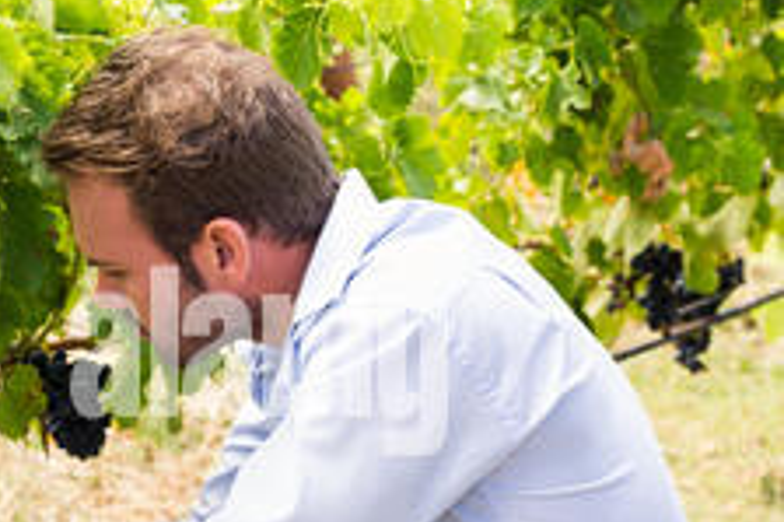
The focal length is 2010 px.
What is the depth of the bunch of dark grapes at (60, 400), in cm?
246.5
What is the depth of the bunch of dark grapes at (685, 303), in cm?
328.5
